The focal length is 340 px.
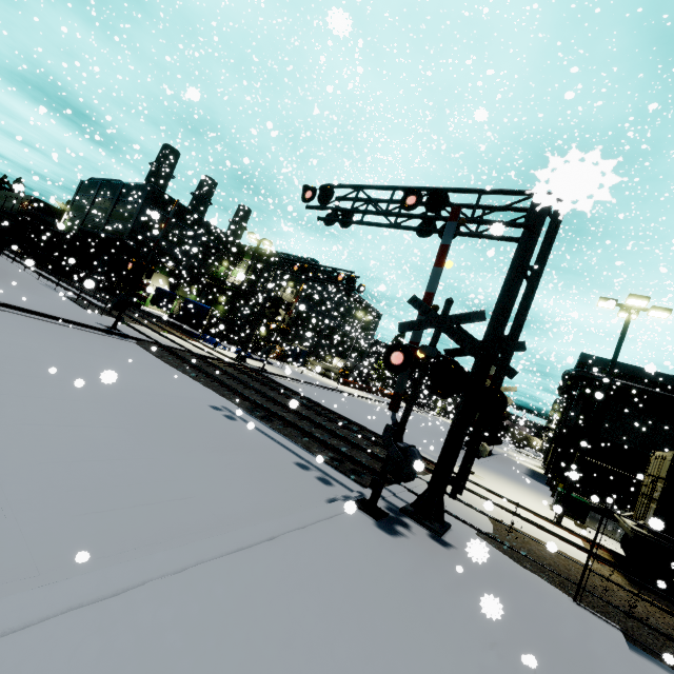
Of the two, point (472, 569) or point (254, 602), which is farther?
point (472, 569)

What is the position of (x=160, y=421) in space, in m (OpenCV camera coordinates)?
(-4.46, 2.14, 8.52)

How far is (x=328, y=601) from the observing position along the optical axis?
4.19 meters

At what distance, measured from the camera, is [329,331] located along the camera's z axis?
55344 mm

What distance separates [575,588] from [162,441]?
9.82m

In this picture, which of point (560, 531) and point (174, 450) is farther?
point (560, 531)

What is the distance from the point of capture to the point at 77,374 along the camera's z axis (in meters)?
9.52

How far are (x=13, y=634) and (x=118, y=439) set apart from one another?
4631 millimetres

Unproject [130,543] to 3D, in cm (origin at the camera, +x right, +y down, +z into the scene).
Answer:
(-258, 258, 421)

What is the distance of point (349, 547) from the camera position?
5.66 meters

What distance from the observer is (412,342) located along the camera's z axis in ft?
26.5

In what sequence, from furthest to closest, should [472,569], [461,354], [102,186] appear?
[102,186], [461,354], [472,569]

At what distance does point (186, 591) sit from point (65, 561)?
137 centimetres

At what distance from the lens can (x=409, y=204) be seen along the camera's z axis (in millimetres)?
10023

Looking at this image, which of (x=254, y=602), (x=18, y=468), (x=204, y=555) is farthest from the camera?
(x=18, y=468)

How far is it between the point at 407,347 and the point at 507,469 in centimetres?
2351

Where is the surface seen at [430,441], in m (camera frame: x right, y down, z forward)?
(7.18, 8.07, 25.97)

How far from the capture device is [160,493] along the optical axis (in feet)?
18.0

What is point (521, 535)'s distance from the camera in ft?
33.0

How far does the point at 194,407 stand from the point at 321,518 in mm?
6442

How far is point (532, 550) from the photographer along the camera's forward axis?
360 inches

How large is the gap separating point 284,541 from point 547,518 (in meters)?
13.2

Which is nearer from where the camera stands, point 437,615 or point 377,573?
point 437,615
